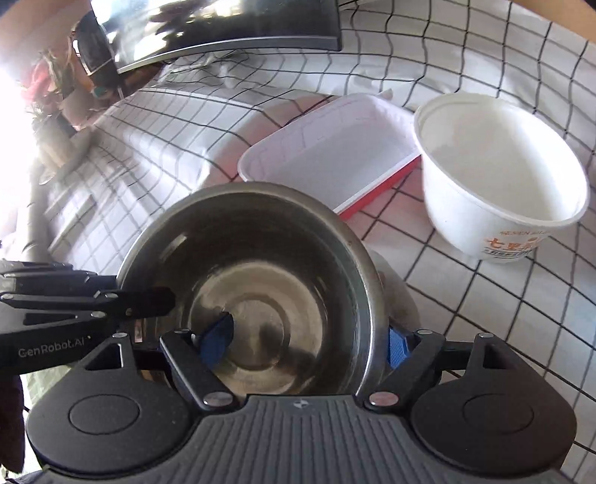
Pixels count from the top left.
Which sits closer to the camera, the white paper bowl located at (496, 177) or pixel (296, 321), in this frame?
pixel (296, 321)
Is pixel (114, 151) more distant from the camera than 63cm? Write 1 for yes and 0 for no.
0
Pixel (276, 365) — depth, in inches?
5.7in
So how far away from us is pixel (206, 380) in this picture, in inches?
2.4in
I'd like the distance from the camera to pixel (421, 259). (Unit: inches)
8.2in
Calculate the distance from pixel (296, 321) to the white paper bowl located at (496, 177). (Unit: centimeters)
23.3cm
